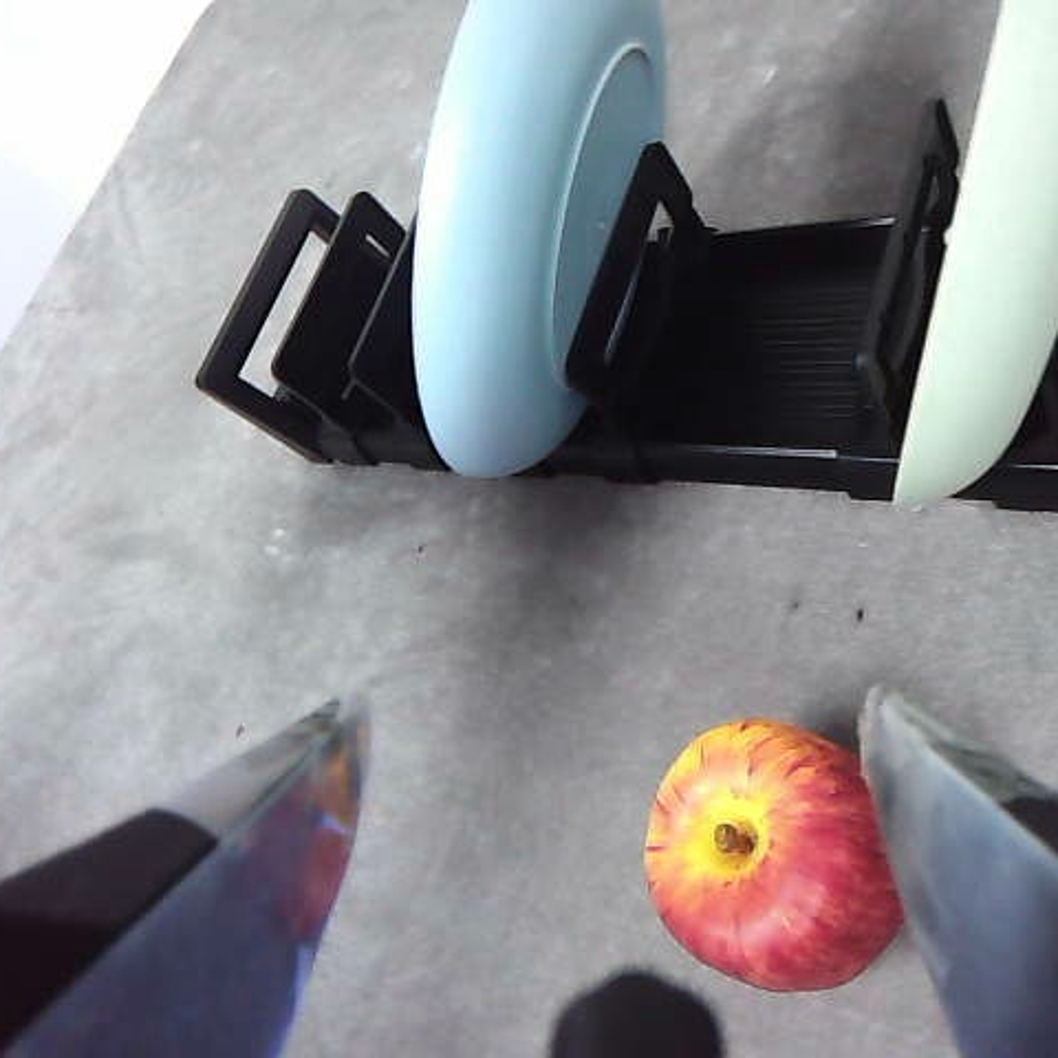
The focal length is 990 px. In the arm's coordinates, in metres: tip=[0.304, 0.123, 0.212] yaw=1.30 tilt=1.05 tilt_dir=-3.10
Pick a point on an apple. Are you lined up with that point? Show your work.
Apple: pixel (774, 856)
Spot straight below the gripper: (943, 976)
Gap right in the image ≈ -0.026 m
Gap up in the image ≈ 0.019 m
Image right, in the arm's axes = (cos(yaw), sin(yaw)) = (cos(1.30), sin(1.30)) = (0.267, 0.964)
Image up, in the arm's axes = (-sin(yaw), cos(yaw)) = (-0.964, 0.267)
Move = gap right × image right + gap up × image up = -0.026 × (0.267, 0.964) + 0.019 × (-0.964, 0.267) = (-0.025, -0.020) m
New position = tip + move = (0.304, 0.123) + (-0.025, -0.020) = (0.279, 0.103) m
Length of the move = √((-0.025)² + (-0.020)²) = 0.032 m
Lined up (within 0.02 m)? 0.032 ≥ 0.02, so no
